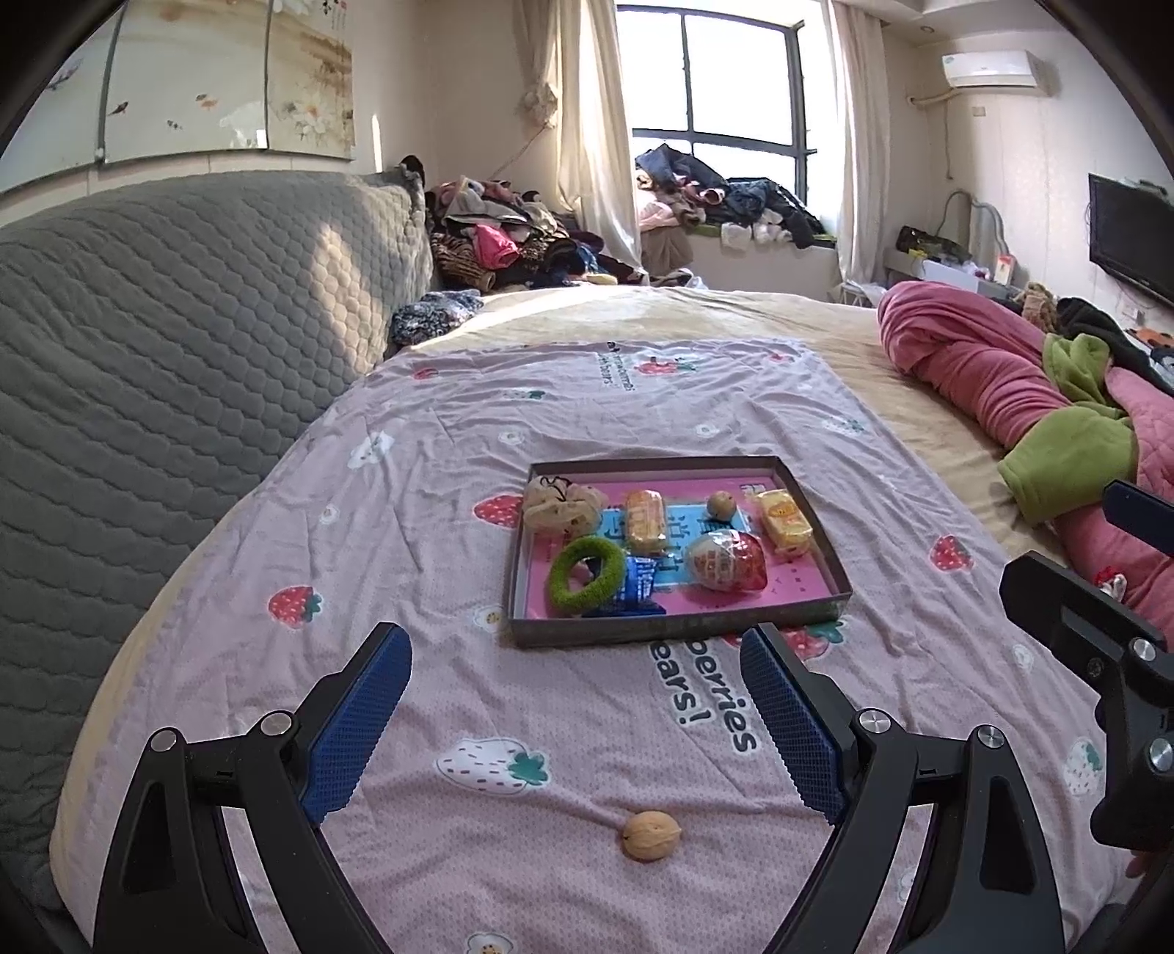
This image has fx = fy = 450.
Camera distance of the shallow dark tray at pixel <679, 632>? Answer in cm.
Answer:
Its depth is about 36 cm.
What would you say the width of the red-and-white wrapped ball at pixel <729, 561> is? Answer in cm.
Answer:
Something like 7 cm.
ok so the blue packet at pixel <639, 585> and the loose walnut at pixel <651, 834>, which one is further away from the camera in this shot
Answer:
My answer is the blue packet.
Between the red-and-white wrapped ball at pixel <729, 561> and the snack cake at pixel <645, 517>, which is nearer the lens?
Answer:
the red-and-white wrapped ball
